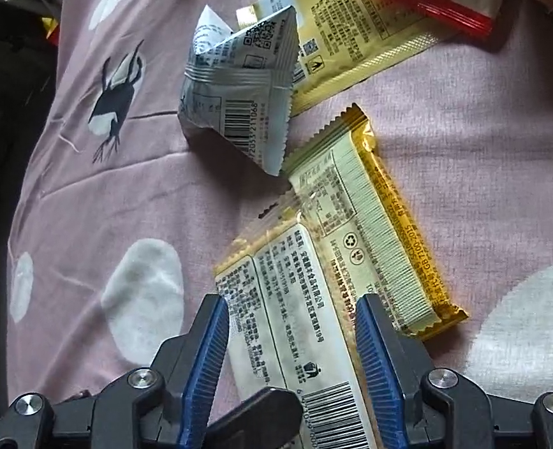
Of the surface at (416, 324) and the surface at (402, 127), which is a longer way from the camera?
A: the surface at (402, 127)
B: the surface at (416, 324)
A
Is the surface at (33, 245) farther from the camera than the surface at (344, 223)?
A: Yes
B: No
A
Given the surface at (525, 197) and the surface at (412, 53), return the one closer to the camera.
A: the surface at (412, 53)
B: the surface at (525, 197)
B
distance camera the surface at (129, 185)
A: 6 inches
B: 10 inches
B
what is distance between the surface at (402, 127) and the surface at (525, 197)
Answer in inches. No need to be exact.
2 inches
